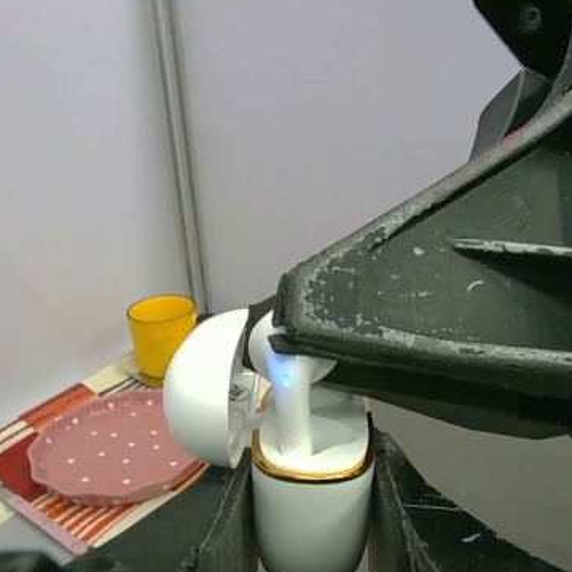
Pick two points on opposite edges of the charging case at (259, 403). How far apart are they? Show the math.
Real span ~ 5.3 cm
Edge pixels: (203, 322), (362, 553)
Span in pixels = sqrt((362 - 203)**2 + (553 - 322)**2) = 280 px
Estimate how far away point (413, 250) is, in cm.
11.0
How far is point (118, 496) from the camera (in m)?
0.587
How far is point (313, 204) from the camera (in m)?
0.862
